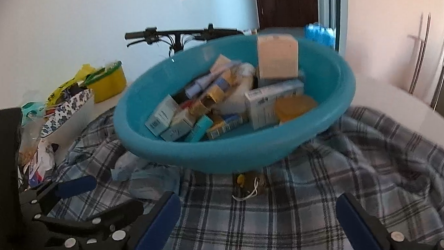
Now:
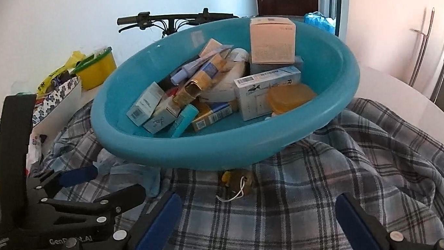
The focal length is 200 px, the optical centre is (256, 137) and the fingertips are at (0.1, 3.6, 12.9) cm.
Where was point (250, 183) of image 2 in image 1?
[262, 183]
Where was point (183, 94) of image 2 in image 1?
[199, 106]
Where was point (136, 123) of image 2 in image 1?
[154, 133]
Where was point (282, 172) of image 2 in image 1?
[290, 174]
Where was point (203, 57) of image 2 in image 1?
[214, 73]
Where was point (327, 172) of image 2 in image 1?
[329, 172]
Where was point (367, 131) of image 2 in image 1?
[365, 135]
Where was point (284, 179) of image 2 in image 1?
[292, 179]
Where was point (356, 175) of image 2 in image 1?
[355, 173]
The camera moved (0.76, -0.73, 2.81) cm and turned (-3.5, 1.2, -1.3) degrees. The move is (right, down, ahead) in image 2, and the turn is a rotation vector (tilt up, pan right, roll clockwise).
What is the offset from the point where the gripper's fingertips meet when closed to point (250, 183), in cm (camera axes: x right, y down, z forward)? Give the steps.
In image 1: (262, 183)
Lens distortion: small
Without the rotation = (262, 183) rotated by (3.5, -1.2, 1.3) degrees = (257, 170)
Shift in y = 170 - 183 = -13 px
Pixels from centre = 170 - 137 = 33 px
Depth = (focal length * move down - pixels from centre * move ahead) / shift = (200 * (-0.73) - 33 * 2.81) / (-13) = (-146 - 92.73) / (-13) = -238.73 / (-13) = 18.4 cm
Right of the camera = (x - centre x) * depth / focal length = (250 - 256) * 18.4 / 200 = -0.6 cm
Down from the camera = (y - centre y) * depth / focal length = (183 - 137) * 18.4 / 200 = 4.2 cm
Offset = (right, down, depth) - fingertips = (-0.6, 4.2, 18.4) - (0.1, 3.6, 12.9) = (-0.7, 0.6, 5.5) cm
Between the fingers? no
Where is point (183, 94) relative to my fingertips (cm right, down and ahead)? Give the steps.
In image 1: (199, 106)
Lens distortion: too large to triangulate
Estimated depth: about 22.9 cm
Right of the camera: about -8.9 cm
Down from the camera: about -5.3 cm
Offset = (right, down, depth) - fingertips = (-8.9, -5.3, 22.9) - (0.1, 3.6, 12.9) = (-9.0, -8.9, 10.0) cm
Between the fingers? no
